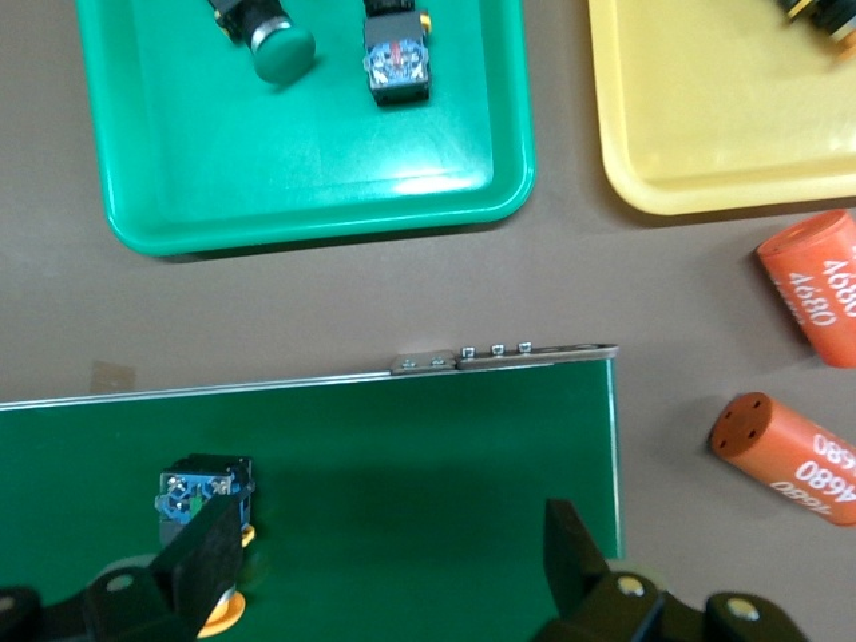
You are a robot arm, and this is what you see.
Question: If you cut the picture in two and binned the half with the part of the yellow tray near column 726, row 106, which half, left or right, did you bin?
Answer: Right.

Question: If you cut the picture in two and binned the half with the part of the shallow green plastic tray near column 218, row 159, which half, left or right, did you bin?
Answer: Left.

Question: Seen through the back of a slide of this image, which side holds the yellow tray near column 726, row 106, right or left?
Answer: Left.

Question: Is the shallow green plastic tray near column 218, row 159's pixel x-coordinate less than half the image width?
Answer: Yes.

